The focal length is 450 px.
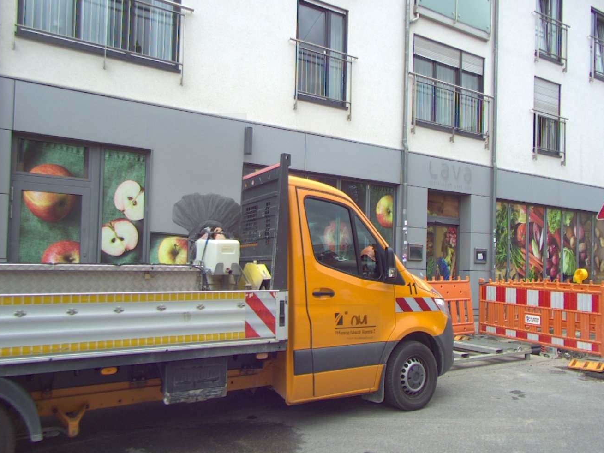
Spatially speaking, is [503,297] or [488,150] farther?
[488,150]

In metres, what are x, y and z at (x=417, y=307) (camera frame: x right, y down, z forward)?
(1.19, 0.82, 4.80)

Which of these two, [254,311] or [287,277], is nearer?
[254,311]

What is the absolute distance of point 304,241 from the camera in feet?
13.3

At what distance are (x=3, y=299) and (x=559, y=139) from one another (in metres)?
15.7

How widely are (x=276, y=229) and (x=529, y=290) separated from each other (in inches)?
225

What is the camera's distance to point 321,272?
13.6ft

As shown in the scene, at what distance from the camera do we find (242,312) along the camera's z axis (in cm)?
359

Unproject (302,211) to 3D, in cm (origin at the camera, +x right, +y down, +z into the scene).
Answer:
(0, -12, 400)

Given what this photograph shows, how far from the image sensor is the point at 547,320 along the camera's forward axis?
32.1 ft

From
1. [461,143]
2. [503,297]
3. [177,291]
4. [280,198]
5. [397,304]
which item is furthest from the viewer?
[461,143]

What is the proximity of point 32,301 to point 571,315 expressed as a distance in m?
9.68

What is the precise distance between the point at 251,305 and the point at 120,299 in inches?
40.9

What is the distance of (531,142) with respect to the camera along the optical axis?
17068 millimetres

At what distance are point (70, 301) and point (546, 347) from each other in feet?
28.3

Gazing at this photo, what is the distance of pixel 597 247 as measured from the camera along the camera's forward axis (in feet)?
52.2

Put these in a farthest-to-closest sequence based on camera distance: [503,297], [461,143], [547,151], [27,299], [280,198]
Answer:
1. [547,151]
2. [461,143]
3. [503,297]
4. [280,198]
5. [27,299]

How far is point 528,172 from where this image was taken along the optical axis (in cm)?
1373

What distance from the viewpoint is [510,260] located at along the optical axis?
1344 centimetres

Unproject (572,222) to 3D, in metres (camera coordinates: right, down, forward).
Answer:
(8.60, -0.11, 15.17)

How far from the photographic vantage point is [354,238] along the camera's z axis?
180 inches

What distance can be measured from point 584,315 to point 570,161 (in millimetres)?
7477

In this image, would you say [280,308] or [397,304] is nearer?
[280,308]
